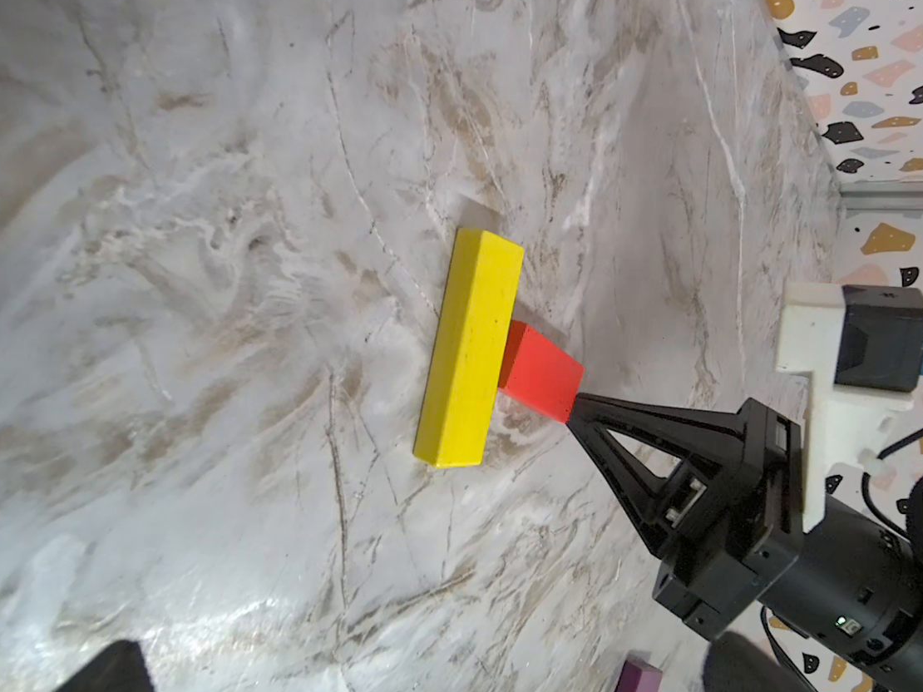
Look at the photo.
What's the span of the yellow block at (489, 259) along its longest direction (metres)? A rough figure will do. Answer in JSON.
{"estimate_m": 0.09}
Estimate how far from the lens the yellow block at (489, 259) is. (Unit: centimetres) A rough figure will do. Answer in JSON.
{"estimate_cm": 22}
